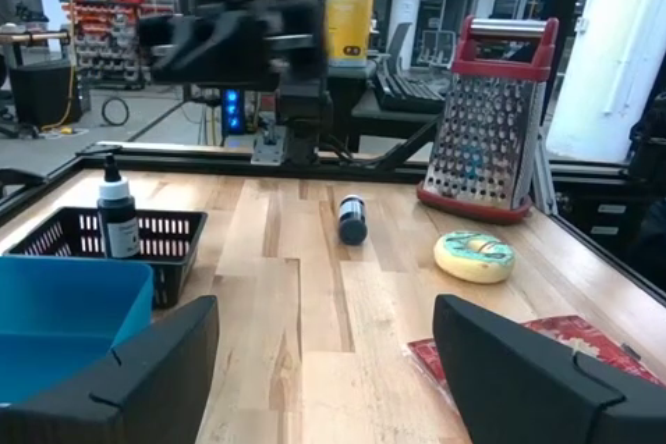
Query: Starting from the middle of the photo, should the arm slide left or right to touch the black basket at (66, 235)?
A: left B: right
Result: A
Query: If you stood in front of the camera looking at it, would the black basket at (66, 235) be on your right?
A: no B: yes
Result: B
